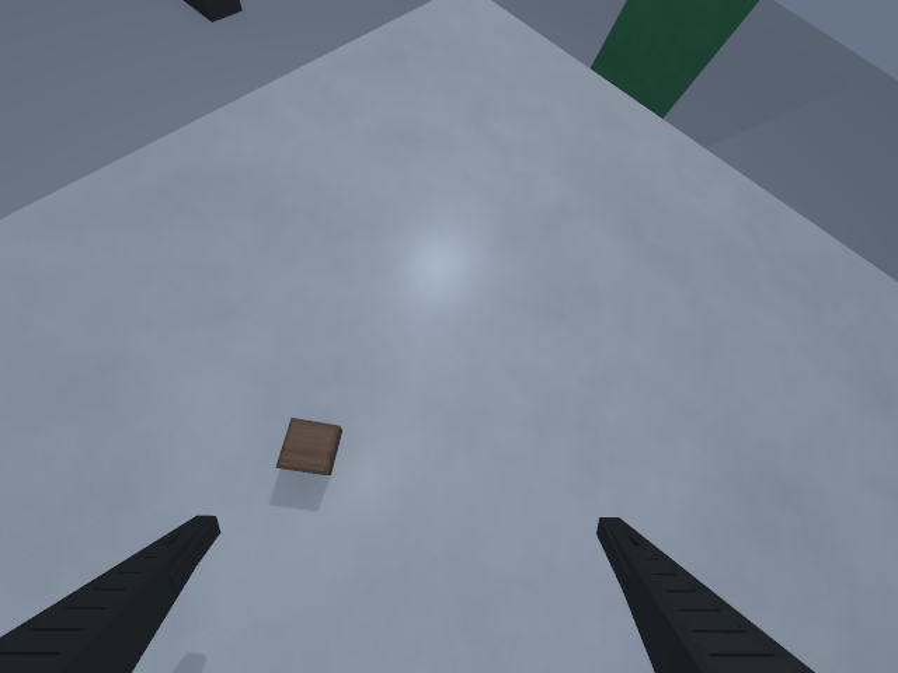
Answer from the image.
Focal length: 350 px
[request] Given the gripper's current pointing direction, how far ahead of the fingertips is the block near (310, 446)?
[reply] Moving straight along its axis, the tool tip reaches the level of the block near (310, 446) after 0.045 m.
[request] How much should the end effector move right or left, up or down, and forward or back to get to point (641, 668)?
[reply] Reaching point (641, 668) means the fingers travel 0.093 m to the right, 0.106 m down and 0.024 m forward.
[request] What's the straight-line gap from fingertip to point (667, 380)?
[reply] Measured from the fingertips, point (667, 380) is 0.181 m away.
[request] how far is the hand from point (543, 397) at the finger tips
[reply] The distance from the fingertips to point (543, 397) is 0.113 m.
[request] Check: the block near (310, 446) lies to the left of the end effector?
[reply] Yes.
